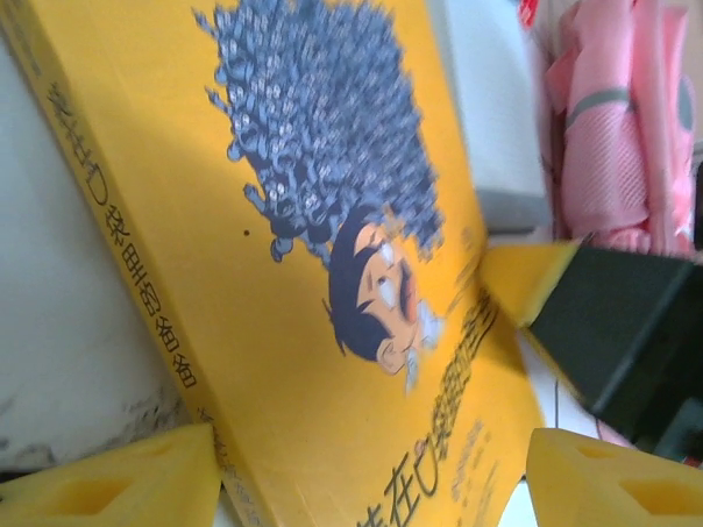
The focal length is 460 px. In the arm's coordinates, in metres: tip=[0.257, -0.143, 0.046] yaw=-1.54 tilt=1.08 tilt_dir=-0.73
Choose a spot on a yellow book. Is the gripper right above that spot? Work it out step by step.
Yellow book: at (291, 384)
Where the gripper would land: (320, 443)
Gap right in the picture: about -0.008 m
Gap up in the picture: about 0.013 m
Picture right, in the arm's axes = (cos(yaw), sin(yaw)) = (cos(-1.54), sin(-1.54)) = (0.031, -1.000)
Picture up, in the arm's axes = (-sin(yaw), cos(yaw)) = (1.000, 0.031)
Move = gap right * picture right + gap up * picture up = -0.008 * (0.031, -1.000) + 0.013 * (1.000, 0.031) = (0.013, 0.008) m
Goal = tip + move = (0.257, -0.143) + (0.013, 0.008) = (0.270, -0.135) m
Distance to move = sqrt(0.013^2 + 0.008^2) = 0.015 m
Lined up (within 0.02 m)? 0.015 < 0.02, so yes
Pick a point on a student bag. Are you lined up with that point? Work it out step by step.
Student bag: at (617, 128)
Where the gripper would land: (320, 443)
Gap right in the picture: about 0.218 m
Gap up in the picture: about 0.170 m
Picture right, in the arm's axes = (cos(yaw), sin(yaw)) = (cos(-1.54), sin(-1.54)) = (0.031, -1.000)
Picture up, in the arm's axes = (-sin(yaw), cos(yaw)) = (1.000, 0.031)
Move = gap right * picture right + gap up * picture up = 0.218 * (0.031, -1.000) + 0.170 * (1.000, 0.031) = (0.177, -0.213) m
Goal = tip + move = (0.257, -0.143) + (0.177, -0.213) = (0.434, -0.356) m
Distance to move = sqrt(0.177^2 + (-0.213)^2) = 0.277 m
Lined up (within 0.02 m)? 0.277 >= 0.02, so no
